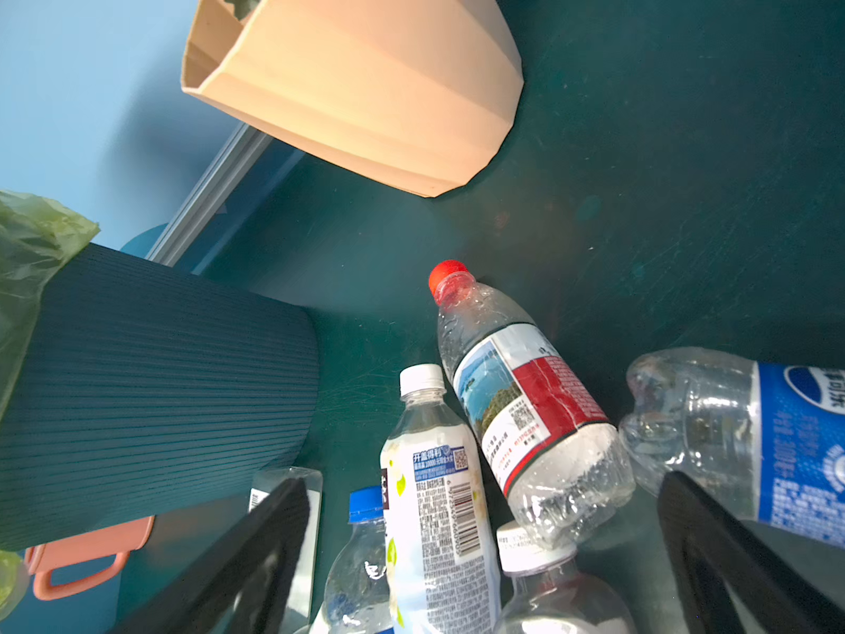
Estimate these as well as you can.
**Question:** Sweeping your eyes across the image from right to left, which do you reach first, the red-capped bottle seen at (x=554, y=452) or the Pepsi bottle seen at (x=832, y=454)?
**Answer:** the Pepsi bottle

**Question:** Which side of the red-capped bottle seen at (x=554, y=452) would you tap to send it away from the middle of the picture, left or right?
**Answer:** left

